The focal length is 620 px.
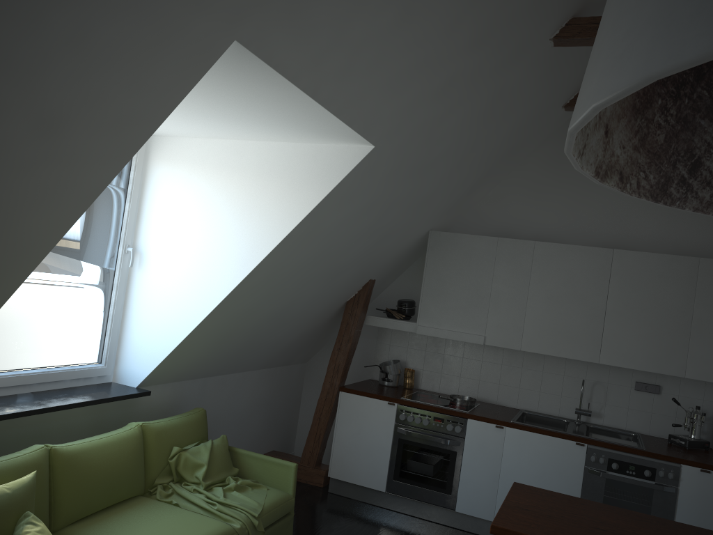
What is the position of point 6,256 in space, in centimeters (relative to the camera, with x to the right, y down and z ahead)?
(-128, -4, 225)

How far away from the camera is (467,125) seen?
161 inches

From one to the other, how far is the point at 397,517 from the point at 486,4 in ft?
12.5

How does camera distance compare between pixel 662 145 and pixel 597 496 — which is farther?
pixel 597 496

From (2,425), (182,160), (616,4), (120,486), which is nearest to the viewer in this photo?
(616,4)

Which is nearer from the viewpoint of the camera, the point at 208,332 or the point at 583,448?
the point at 208,332

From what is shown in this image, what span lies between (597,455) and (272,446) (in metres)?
2.87

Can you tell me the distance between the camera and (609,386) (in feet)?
17.0

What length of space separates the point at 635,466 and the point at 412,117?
2960 millimetres

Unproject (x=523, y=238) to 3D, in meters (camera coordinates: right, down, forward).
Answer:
(1.51, -0.26, 5.55)

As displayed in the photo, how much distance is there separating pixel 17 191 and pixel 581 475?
413cm

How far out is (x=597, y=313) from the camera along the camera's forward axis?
15.9ft

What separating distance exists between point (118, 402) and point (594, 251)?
3.65 metres

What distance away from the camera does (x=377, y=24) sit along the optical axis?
260cm

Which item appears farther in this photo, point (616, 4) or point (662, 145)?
point (662, 145)

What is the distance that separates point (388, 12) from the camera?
2587mm

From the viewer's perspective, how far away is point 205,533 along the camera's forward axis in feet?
10.3

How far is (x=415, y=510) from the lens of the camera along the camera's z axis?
5.02 meters

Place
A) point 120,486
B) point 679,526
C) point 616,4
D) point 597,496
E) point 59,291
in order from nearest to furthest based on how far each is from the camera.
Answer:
1. point 616,4
2. point 679,526
3. point 120,486
4. point 597,496
5. point 59,291

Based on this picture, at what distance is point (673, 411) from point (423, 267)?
2.42 m

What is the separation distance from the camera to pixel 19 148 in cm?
191

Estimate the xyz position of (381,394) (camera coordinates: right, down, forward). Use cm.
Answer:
(21, 107, 520)

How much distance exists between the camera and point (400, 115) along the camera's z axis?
11.1ft
